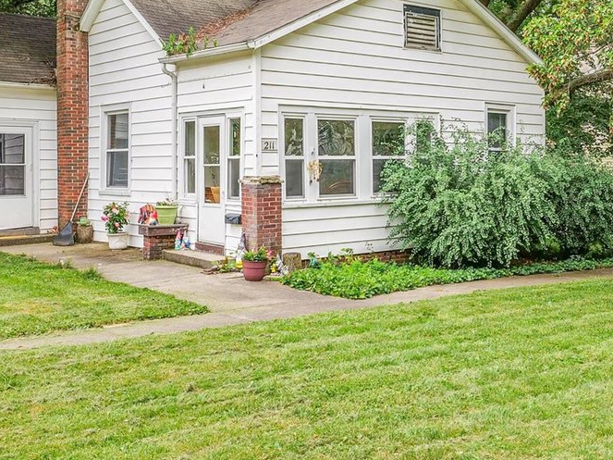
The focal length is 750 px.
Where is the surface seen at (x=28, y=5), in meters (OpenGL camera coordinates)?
(-8.21, 6.64, -21.37)

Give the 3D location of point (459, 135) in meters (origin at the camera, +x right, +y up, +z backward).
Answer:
(2.59, 1.63, -12.69)

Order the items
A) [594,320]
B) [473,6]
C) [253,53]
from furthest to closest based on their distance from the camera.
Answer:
[473,6]
[253,53]
[594,320]

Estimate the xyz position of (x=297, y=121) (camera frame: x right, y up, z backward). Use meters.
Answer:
(-0.15, 1.70, -11.50)

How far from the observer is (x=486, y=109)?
45.6ft

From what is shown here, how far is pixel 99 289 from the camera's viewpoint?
947 cm

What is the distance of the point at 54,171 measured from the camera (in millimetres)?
15412

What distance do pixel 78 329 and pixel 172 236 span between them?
5319 mm

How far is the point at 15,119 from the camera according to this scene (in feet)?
48.7

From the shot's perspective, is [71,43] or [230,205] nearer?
[230,205]

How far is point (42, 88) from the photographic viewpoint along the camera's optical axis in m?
15.1

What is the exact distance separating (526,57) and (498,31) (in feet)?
2.94

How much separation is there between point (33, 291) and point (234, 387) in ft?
15.4

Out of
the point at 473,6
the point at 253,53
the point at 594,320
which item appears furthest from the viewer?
the point at 473,6

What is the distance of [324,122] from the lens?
11850 millimetres

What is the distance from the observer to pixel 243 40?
10945mm

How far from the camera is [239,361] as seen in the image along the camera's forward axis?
6.31 m

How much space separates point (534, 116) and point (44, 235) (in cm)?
1007

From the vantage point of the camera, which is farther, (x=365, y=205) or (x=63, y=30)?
(x=63, y=30)

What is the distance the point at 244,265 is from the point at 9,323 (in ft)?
12.0

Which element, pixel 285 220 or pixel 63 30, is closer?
pixel 285 220

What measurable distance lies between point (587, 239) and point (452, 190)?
2853mm

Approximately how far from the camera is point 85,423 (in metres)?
4.91
